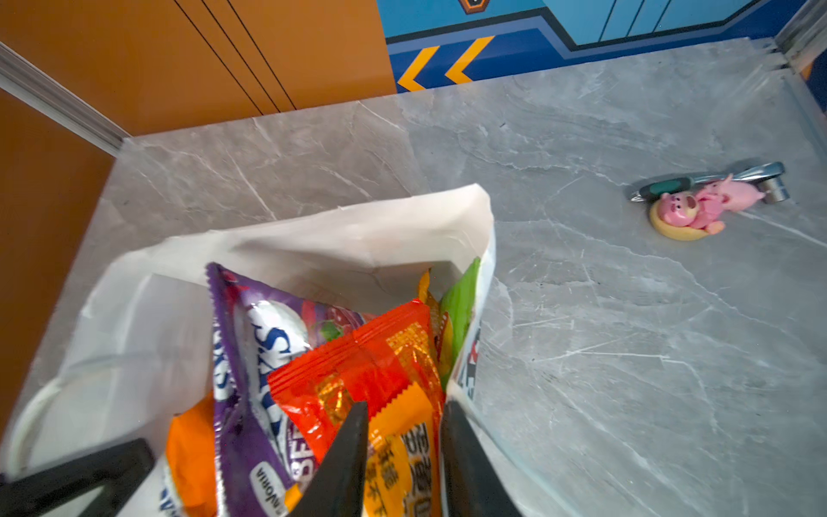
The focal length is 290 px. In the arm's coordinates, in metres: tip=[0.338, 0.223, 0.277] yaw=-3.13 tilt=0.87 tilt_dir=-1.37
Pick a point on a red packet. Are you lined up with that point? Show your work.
Red packet: pixel (358, 358)
Spot straight below the gripper: (417, 406)
Error right in the picture ≈ -0.030 m
Error up in the picture ≈ 0.019 m
Picture right, in the arm's axes = (cos(yaw), sin(yaw)) = (cos(-3.13), sin(-3.13)) = (-1.000, -0.012)
Picture up, in the arm's axes = (-sin(yaw), cos(yaw)) = (0.012, -1.000)
Move = error right × picture right + error up × picture up = -0.030 × (-1.000, -0.012) + 0.019 × (0.012, -1.000) = (0.030, -0.019) m
Goal = tip + move = (0.338, 0.223) + (0.030, -0.019) = (0.368, 0.204) m
Distance to move = √(0.030² + (-0.019)²) = 0.036 m
Lined up (within 0.02 m)? 0.036 ≥ 0.02, so no
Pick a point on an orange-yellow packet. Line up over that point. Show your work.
Orange-yellow packet: pixel (403, 447)
Spot straight below the gripper: (417, 406)
Error right in the picture ≈ -0.005 m
Error up in the picture ≈ -0.013 m
Picture right, in the arm's axes = (cos(yaw), sin(yaw)) = (cos(-3.13), sin(-3.13)) = (-1.000, -0.012)
Picture up, in the arm's axes = (-sin(yaw), cos(yaw)) = (0.012, -1.000)
Move = error right × picture right + error up × picture up = -0.005 × (-1.000, -0.012) + (-0.013) × (0.012, -1.000) = (0.005, 0.013) m
Goal = tip + move = (0.338, 0.223) + (0.005, 0.013) = (0.343, 0.236) m
Distance to move = √(0.005² + 0.013²) = 0.014 m
Lined up already (within 0.02 m)? 0.014 < 0.02, so yes
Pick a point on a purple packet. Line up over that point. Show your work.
Purple packet: pixel (250, 341)
Spot straight below the gripper: (417, 406)
Error right in the picture ≈ -0.081 m
Error up in the picture ≈ 0.027 m
Picture right, in the arm's axes = (cos(yaw), sin(yaw)) = (cos(-3.13), sin(-3.13)) = (-1.000, -0.012)
Picture up, in the arm's axes = (-sin(yaw), cos(yaw)) = (0.012, -1.000)
Move = error right × picture right + error up × picture up = -0.081 × (-1.000, -0.012) + 0.027 × (0.012, -1.000) = (0.081, -0.026) m
Goal = tip + move = (0.338, 0.223) + (0.081, -0.026) = (0.419, 0.197) m
Distance to move = √(0.081² + (-0.026)²) = 0.085 m
Lined up already (within 0.02 m)? 0.085 ≥ 0.02, so no
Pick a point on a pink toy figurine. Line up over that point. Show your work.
Pink toy figurine: pixel (692, 210)
Spot straight below the gripper: (417, 406)
Error right in the picture ≈ 0.275 m
Error up in the picture ≈ 0.167 m
Picture right, in the arm's axes = (cos(yaw), sin(yaw)) = (cos(-3.13), sin(-3.13)) = (-1.000, -0.012)
Picture up, in the arm's axes = (-sin(yaw), cos(yaw)) = (0.012, -1.000)
Move = error right × picture right + error up × picture up = 0.275 × (-1.000, -0.012) + 0.167 × (0.012, -1.000) = (-0.273, -0.170) m
Goal = tip + move = (0.338, 0.223) + (-0.273, -0.170) = (0.065, 0.053) m
Distance to move = √((-0.273)² + (-0.170)²) = 0.322 m
Lined up already (within 0.02 m)? 0.322 ≥ 0.02, so no
